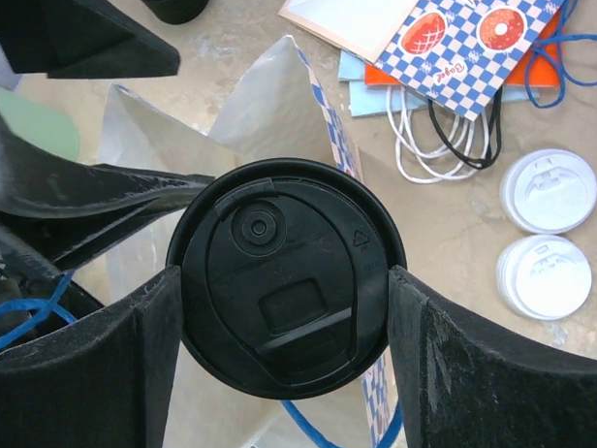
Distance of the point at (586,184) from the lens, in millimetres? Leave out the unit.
430

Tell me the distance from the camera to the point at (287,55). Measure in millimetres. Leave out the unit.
253

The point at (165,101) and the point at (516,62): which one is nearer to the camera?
point at (516,62)

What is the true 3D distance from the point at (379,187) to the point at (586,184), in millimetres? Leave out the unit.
209

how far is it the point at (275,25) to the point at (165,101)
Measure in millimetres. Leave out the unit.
173

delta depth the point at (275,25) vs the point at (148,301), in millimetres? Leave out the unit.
428

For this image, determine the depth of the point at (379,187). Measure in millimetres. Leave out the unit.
496

